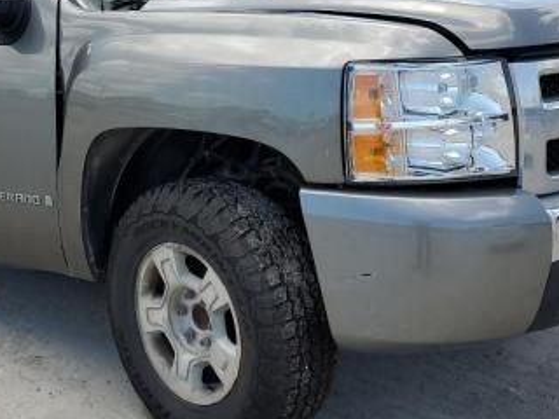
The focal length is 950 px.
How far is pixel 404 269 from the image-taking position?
2404 mm

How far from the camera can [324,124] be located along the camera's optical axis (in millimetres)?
2438

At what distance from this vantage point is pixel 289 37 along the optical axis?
258 cm

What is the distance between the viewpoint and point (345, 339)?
2540 mm

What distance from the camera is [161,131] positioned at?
2888 mm

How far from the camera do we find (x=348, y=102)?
7.96 feet

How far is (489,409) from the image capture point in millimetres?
3302

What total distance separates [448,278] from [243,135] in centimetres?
65

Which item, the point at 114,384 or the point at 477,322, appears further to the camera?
the point at 114,384

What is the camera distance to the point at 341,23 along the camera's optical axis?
2.56 metres

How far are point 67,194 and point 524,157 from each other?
1.42 meters

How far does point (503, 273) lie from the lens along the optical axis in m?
2.42

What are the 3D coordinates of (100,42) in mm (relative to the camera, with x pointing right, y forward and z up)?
(-557, 2902, 520)

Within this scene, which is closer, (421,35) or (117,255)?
(421,35)

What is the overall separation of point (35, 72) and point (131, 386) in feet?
3.60

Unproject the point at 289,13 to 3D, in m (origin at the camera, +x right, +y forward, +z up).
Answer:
(0.03, 2.72, 0.56)

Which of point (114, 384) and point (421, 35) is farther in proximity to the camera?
point (114, 384)

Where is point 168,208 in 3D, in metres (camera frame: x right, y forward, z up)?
(-0.32, 2.74, 0.00)

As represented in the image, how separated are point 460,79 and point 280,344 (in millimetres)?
832

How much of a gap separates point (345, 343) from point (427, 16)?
0.89m

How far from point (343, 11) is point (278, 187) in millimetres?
569
